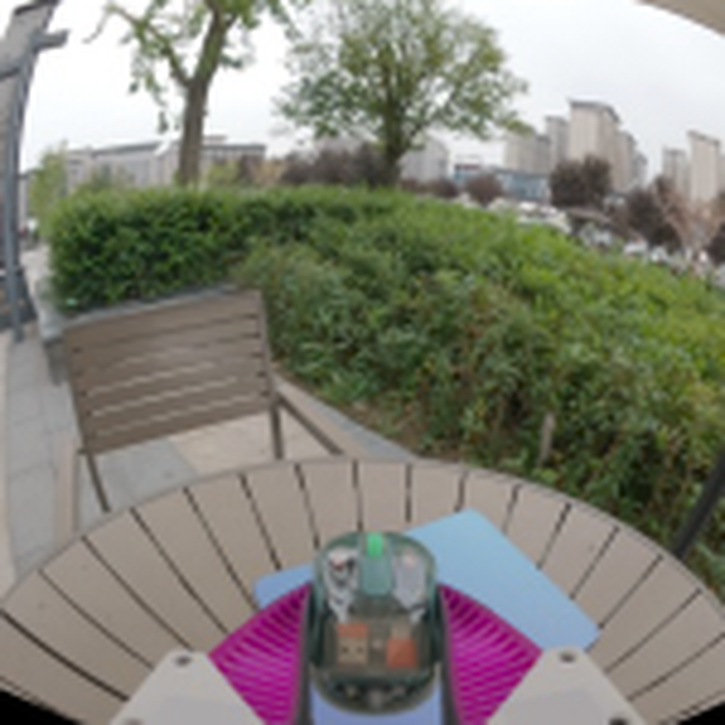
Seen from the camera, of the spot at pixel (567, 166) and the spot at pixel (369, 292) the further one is the spot at pixel (567, 166).
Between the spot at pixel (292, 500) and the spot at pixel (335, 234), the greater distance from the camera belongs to the spot at pixel (335, 234).
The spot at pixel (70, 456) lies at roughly 70 cm from the camera.
